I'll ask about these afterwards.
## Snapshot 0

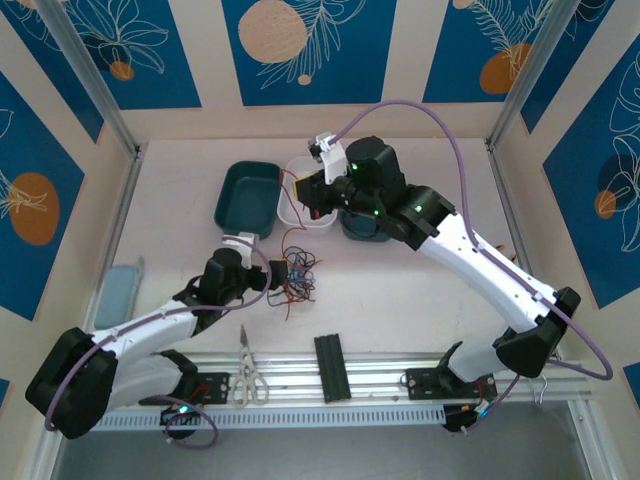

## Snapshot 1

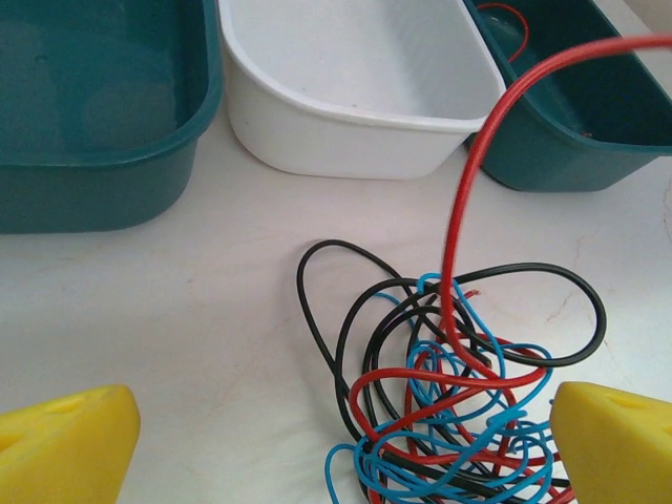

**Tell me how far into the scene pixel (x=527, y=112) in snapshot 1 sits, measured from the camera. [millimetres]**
246 millimetres

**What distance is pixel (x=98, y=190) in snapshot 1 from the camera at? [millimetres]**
150 millimetres

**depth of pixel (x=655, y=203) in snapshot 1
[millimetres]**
359 millimetres

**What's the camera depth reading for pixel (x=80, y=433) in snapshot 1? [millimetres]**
76 millimetres

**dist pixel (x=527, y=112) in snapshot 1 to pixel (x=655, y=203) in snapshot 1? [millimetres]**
206 millimetres

